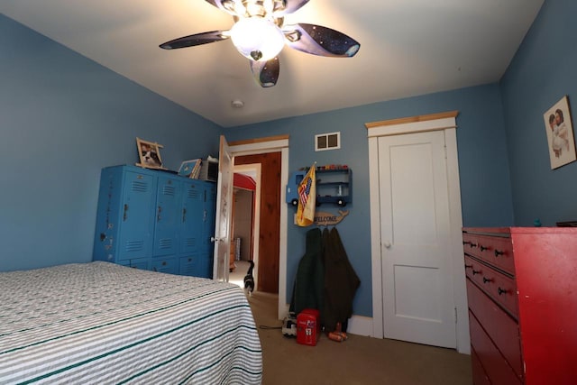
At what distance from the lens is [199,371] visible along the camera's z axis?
1056mm

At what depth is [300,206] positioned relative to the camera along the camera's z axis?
9.86ft

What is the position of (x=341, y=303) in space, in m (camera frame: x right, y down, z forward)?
(0.54, 1.13, 2.76)

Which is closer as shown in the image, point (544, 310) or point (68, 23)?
point (544, 310)

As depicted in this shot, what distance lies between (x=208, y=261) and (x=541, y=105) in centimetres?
325

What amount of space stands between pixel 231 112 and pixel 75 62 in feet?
5.06

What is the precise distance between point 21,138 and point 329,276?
2.79m

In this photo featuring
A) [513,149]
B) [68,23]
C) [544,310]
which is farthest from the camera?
[513,149]

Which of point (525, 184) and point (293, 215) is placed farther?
point (293, 215)

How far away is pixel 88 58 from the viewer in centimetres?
228

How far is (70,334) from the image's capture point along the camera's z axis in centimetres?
76

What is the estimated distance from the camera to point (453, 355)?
2367mm

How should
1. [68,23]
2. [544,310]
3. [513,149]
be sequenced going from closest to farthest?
[544,310] < [68,23] < [513,149]

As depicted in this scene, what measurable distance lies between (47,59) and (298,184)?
7.91ft

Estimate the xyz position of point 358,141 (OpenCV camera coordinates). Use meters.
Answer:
(0.79, -0.58, 3.04)

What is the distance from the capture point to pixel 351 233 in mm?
2947

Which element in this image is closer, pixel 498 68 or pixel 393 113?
pixel 498 68

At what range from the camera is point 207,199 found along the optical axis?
3.17m

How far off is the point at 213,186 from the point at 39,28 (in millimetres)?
1927

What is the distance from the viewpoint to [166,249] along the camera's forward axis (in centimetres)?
260

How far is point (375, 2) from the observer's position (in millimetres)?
1675

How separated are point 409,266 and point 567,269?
182 cm

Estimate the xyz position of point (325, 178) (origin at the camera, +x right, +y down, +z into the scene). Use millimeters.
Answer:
(434, -167, 3121)
